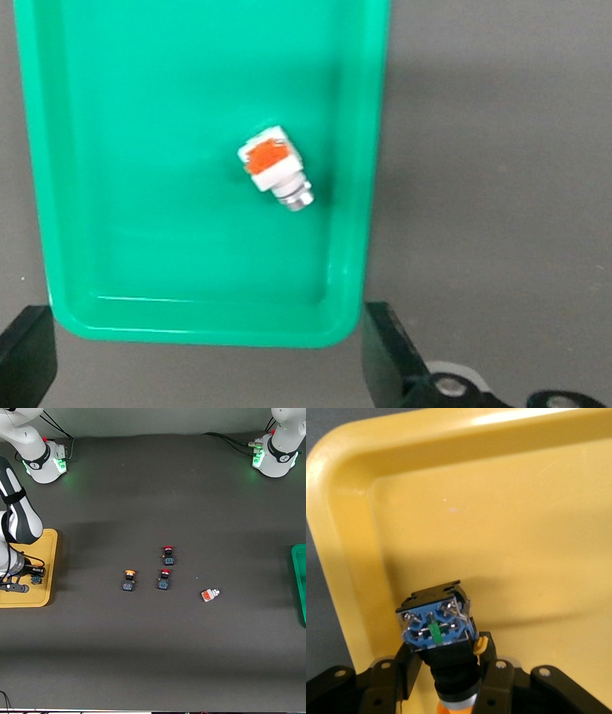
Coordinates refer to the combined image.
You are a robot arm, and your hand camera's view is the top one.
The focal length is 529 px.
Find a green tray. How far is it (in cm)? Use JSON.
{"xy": [49, 147], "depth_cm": 40.6}
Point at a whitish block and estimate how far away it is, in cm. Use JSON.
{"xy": [272, 167], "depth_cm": 39.9}
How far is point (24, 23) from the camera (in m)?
0.37
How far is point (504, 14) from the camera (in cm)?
38.8
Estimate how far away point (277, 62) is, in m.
0.40
